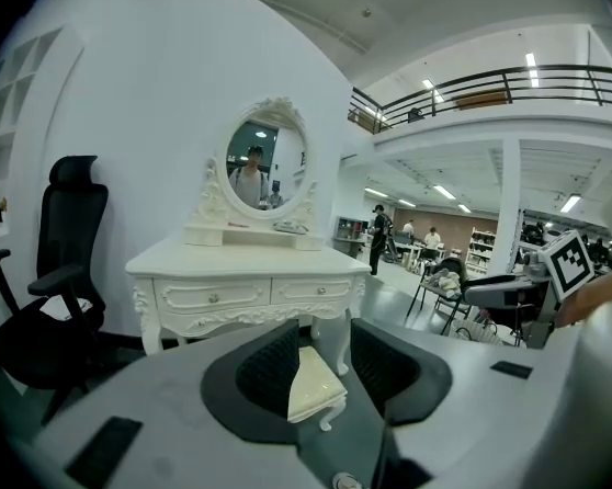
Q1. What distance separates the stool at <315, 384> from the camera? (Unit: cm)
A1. approx. 46.8 centimetres

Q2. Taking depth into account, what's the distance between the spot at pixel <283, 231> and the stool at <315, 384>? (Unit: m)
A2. approx. 0.677 metres

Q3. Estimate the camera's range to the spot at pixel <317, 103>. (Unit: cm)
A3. approx. 84.1 centimetres

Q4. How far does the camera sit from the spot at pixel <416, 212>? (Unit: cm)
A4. approx. 530.0 centimetres

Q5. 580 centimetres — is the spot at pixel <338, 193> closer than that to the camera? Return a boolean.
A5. true

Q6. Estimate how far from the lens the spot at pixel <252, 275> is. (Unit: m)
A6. approx. 0.545 metres

